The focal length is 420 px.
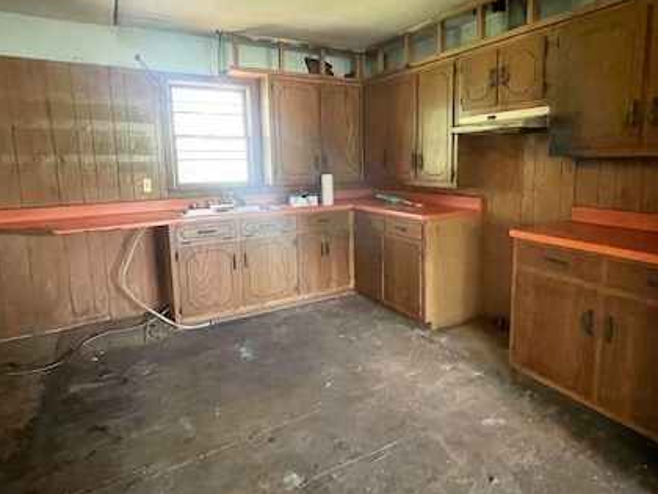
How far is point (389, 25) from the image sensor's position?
3.33 meters

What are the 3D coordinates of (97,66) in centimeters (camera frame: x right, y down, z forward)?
(-184, -147, 345)

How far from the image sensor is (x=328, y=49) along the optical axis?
13.3ft

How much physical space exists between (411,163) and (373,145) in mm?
640

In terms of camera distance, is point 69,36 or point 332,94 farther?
point 332,94

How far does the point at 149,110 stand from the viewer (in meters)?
3.64

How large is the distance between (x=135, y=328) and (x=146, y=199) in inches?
42.3

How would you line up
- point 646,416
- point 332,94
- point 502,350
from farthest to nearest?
point 332,94 > point 502,350 > point 646,416

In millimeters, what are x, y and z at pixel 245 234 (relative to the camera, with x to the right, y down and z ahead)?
(-691, -128, 3657)

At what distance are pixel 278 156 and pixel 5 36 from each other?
2153 mm

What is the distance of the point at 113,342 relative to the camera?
3373 millimetres

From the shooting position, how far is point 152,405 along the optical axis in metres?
2.54

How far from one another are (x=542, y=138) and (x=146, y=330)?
3347 mm

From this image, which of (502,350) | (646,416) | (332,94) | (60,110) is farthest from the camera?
(332,94)

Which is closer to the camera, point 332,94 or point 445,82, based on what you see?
point 445,82

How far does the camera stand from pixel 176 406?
98.8 inches

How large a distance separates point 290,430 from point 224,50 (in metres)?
3.21

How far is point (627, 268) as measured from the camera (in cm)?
183

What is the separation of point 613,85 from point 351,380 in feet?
7.36

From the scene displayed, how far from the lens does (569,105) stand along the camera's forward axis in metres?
2.21

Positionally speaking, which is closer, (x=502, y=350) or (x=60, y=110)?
(x=502, y=350)

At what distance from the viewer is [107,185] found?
363 centimetres

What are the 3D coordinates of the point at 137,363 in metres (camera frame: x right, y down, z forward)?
(-1.27, 0.76, 3.04)
